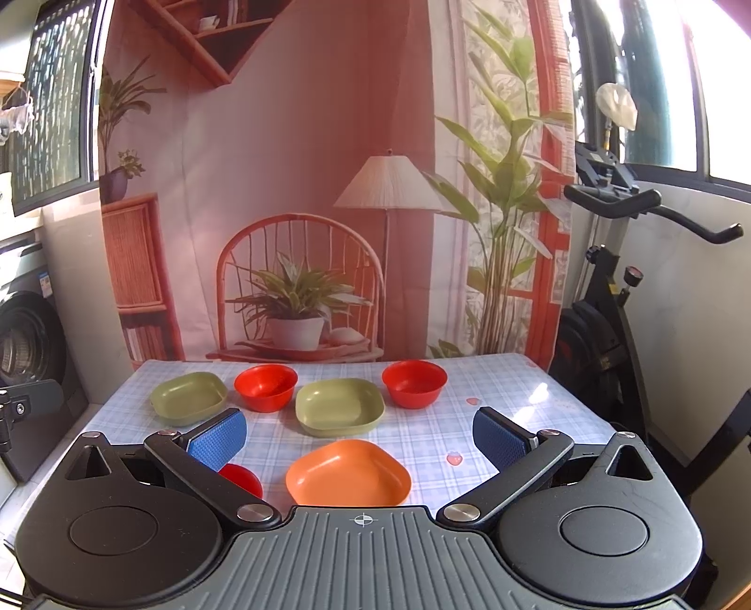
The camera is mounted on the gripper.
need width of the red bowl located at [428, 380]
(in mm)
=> roughly 109 millimetres
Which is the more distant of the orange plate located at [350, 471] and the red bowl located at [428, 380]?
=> the red bowl
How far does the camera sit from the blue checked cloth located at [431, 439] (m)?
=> roughly 0.544 metres
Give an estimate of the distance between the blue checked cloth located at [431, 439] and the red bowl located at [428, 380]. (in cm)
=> roughly 14.0 centimetres
